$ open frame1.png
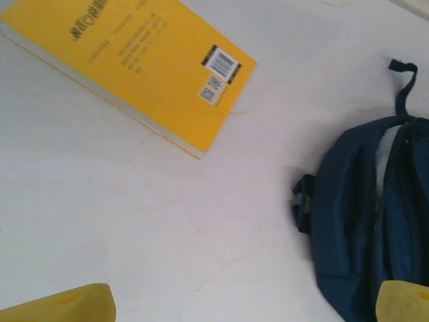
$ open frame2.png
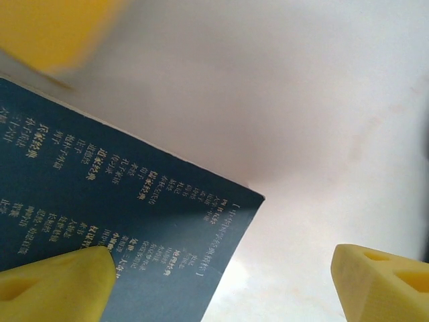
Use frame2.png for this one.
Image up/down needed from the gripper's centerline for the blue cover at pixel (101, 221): Up.
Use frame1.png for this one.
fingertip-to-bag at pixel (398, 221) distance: 29.5 centimeters.
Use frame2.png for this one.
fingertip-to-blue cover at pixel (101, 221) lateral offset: Left by 3.9 centimeters.
